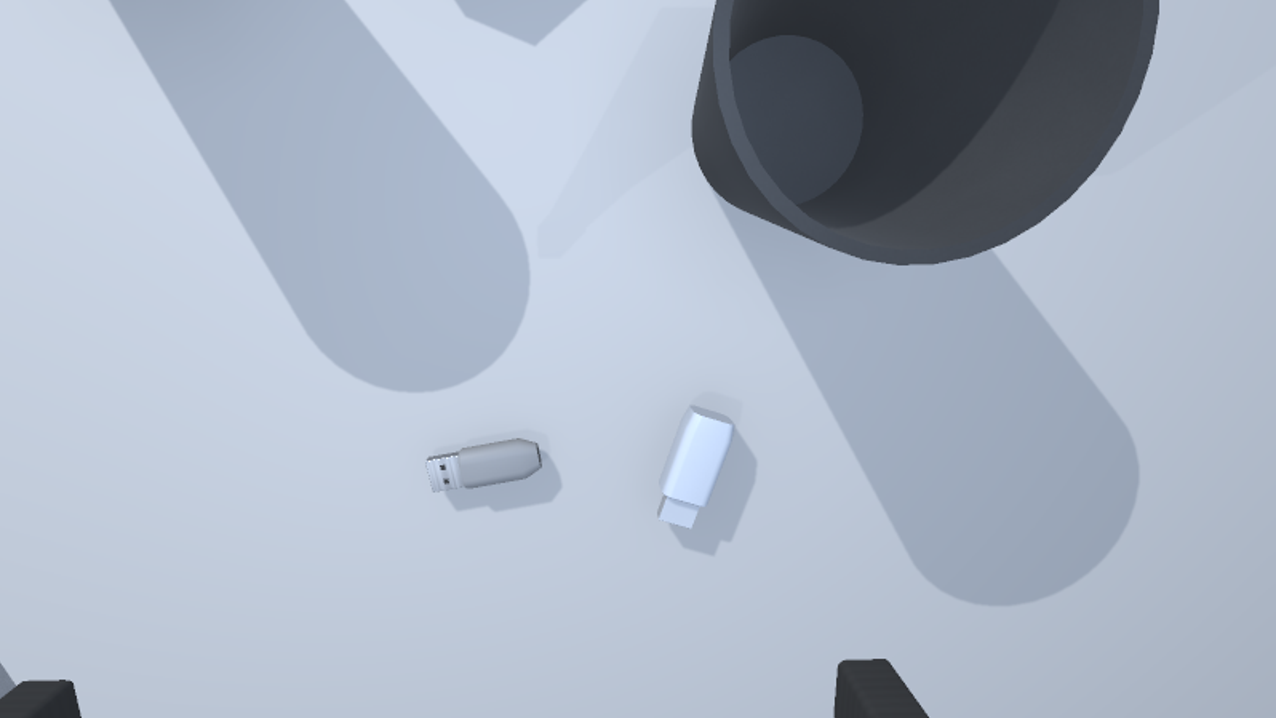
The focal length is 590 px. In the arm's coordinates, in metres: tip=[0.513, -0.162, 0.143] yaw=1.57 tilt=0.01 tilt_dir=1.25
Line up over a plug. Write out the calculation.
Plug: at (693, 464)
Where the gripper would land: (536, 405)
Offset right in the image ≈ 0.054 m
Offset up in the image ≈ -0.018 m
Image right, in the arm's axes = (cos(yaw), sin(yaw)) = (cos(1.57), sin(1.57)) = (0.001, 1.000)
Image up, in the arm's axes = (-sin(yaw), cos(yaw)) = (-1.000, 0.001)
Move = offset right · image right + offset up · image up = 0.054 · (0.001, 1.000) + (-0.018) · (-1.000, 0.001) = (0.018, 0.054) m
Target = tip + move = (0.513, -0.162) + (0.018, 0.054) = (0.531, -0.108) m
Distance to move = √(0.018² + 0.054²) = 0.057 m
Lined up before moving (within 0.02 m)? 0.057 ≥ 0.02, so no
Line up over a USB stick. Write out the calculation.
USB stick: at (485, 464)
Where the gripper would land: (536, 405)
Offset right in the image ≈ -0.018 m
Offset up in the image ≈ -0.018 m
Image right, in the arm's axes = (cos(yaw), sin(yaw)) = (cos(1.57), sin(1.57)) = (0.001, 1.000)
Image up, in the arm's axes = (-sin(yaw), cos(yaw)) = (-1.000, 0.001)
Move = offset right · image right + offset up · image up = -0.018 · (0.001, 1.000) + (-0.018) · (-1.000, 0.001) = (0.018, -0.018) m
Target = tip + move = (0.513, -0.162) + (0.018, -0.018) = (0.531, -0.180) m
Distance to move = √(0.018² + (-0.018)²) = 0.025 m
Lined up before moving (within 0.02 m)? 0.025 ≥ 0.02, so no
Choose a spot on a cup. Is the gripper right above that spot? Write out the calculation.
Cup: at (917, 107)
Where the gripper would land: (536, 405)
Offset right in the image ≈ 0.112 m
Offset up in the image ≈ 0.092 m
Image right, in the arm's axes = (cos(yaw), sin(yaw)) = (cos(1.57), sin(1.57)) = (0.001, 1.000)
Image up, in the arm's axes = (-sin(yaw), cos(yaw)) = (-1.000, 0.001)
Move = offset right · image right + offset up · image up = 0.112 · (0.001, 1.000) + 0.092 · (-1.000, 0.001) = (-0.092, 0.112) m
Target = tip + move = (0.513, -0.162) + (-0.092, 0.112) = (0.421, -0.050) m
Distance to move = √((-0.092)² + 0.112²) = 0.145 m
Lined up (within 0.02 m)? 0.145 ≥ 0.02, so no
